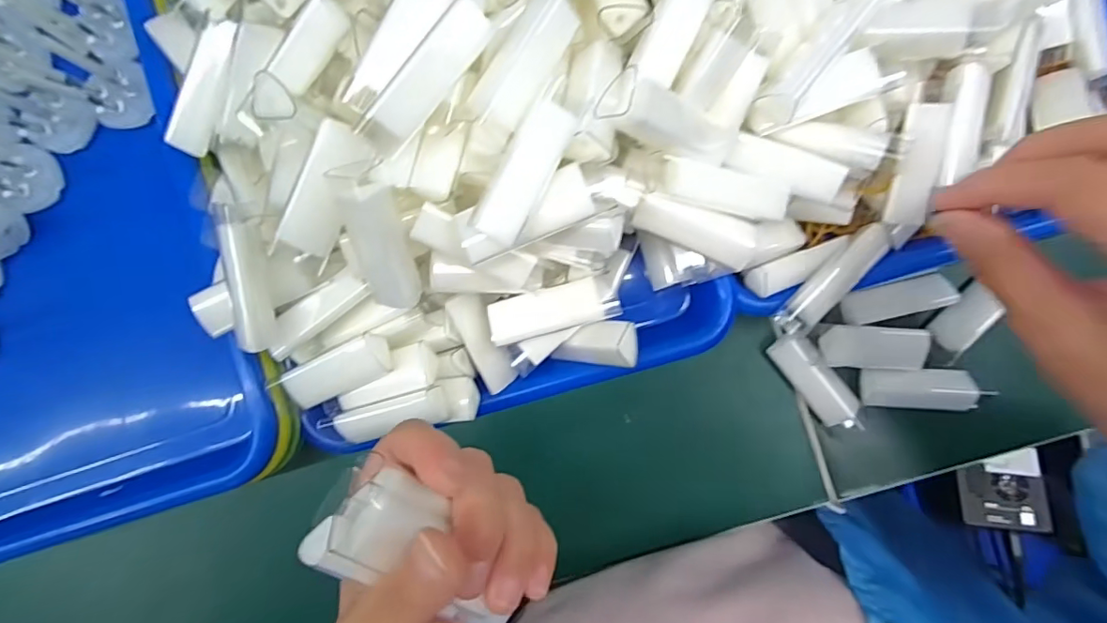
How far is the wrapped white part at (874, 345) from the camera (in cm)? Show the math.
Edge pixels: (817, 345), (929, 350)
True size: about 6.1 cm
Size in the image = sqrt((929 - 817)^2 + (350 - 345)^2) = 112 px
Focal length: about 530 px
Depth = focal length * true size / size in the image = 530 * 6.1 / 112 = 28.9 cm
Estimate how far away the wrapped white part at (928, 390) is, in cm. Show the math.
Edge pixels: (859, 385), (996, 392)
True size: about 7.7 cm
Size in the image = sqrt((996 - 859)^2 + (392 - 385)^2) = 137 px
Depth = focal length * true size / size in the image = 530 * 7.7 / 137 = 29.8 cm
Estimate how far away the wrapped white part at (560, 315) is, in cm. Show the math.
Edge pixels: (489, 326), (616, 292)
True size: about 6.4 cm
Size in the image = sqrt((616 - 489)^2 + (326 - 292)^2) = 131 px
Depth = focal length * true size / size in the image = 530 * 6.4 / 131 = 25.9 cm
